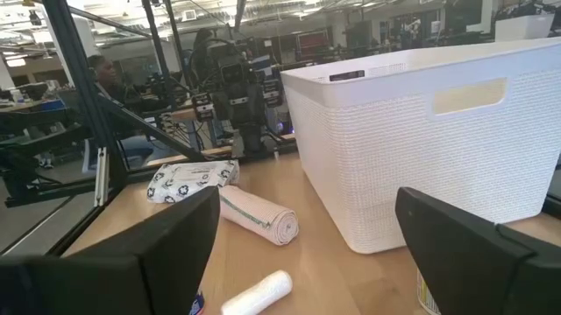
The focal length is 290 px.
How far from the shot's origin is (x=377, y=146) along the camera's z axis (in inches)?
11.40

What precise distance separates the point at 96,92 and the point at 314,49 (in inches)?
174.39

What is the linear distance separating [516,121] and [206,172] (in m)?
0.512

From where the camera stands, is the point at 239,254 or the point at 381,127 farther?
the point at 239,254

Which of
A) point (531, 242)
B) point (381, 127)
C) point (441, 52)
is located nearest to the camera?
point (531, 242)

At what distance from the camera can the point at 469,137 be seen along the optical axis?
0.295 metres

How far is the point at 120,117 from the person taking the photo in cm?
69.5

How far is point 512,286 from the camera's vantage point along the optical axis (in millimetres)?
60

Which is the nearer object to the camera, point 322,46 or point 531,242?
point 531,242

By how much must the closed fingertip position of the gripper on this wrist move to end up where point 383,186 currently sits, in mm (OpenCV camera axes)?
(103, 14, 203)

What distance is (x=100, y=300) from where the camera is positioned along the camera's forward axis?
4.6cm

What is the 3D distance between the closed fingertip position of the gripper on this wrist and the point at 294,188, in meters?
0.458

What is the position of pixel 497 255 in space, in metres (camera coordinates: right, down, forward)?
(0.049, 0.022, 0.063)

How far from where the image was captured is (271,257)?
382 mm

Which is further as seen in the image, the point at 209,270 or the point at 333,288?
the point at 209,270

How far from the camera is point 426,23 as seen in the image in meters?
4.049

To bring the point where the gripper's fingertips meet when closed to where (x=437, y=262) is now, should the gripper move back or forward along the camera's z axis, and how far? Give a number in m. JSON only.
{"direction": "back", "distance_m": 0.025}

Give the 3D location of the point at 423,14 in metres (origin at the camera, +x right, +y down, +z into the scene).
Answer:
(2.060, -2.064, 4.041)

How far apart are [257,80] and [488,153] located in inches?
16.96

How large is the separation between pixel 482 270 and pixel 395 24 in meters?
5.004

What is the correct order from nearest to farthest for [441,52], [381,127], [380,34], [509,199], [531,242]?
[531,242], [381,127], [509,199], [441,52], [380,34]

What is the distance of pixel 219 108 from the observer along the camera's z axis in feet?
1.960

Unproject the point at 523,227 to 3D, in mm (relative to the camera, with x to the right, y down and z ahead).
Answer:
(312, 90, 360)

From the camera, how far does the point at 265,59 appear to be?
0.598 meters

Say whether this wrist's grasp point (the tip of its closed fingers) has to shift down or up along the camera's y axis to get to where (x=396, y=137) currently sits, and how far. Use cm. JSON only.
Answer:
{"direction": "up", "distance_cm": 3.8}

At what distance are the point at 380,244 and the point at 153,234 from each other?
0.336m
